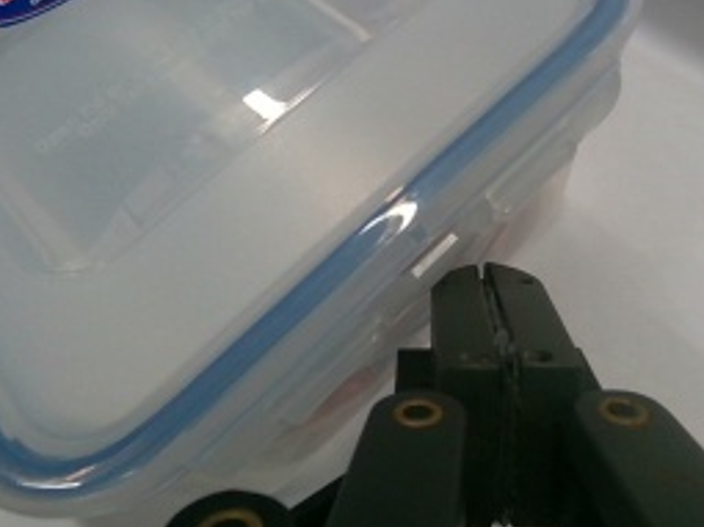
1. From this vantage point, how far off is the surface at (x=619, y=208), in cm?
Somewhere near 14.7cm.
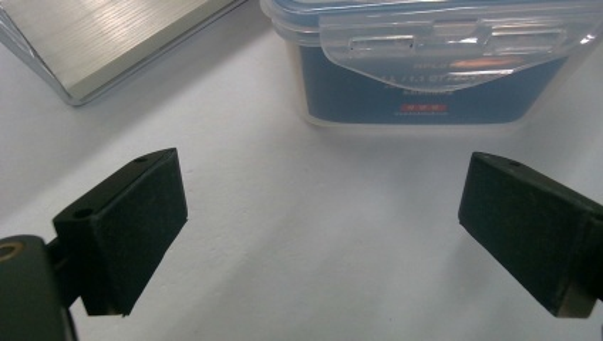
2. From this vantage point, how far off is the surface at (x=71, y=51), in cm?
Somewhere near 19.6cm.
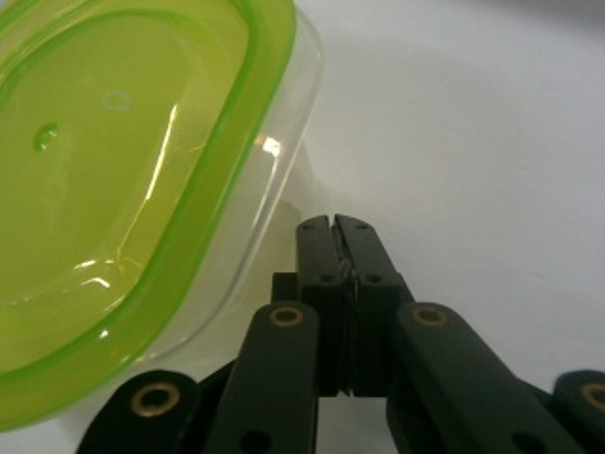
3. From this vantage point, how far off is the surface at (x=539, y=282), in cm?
Somewhere near 10.1cm.
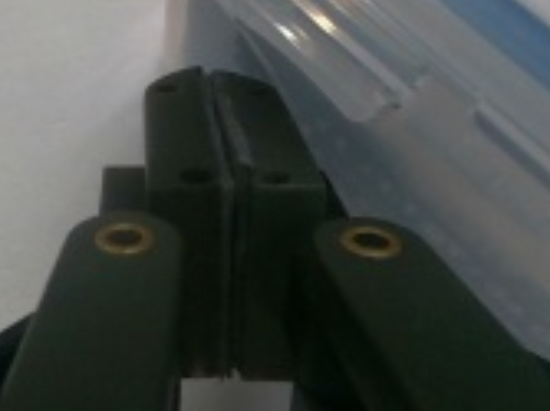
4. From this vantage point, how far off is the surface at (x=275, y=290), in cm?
Somewhere near 8.6cm.
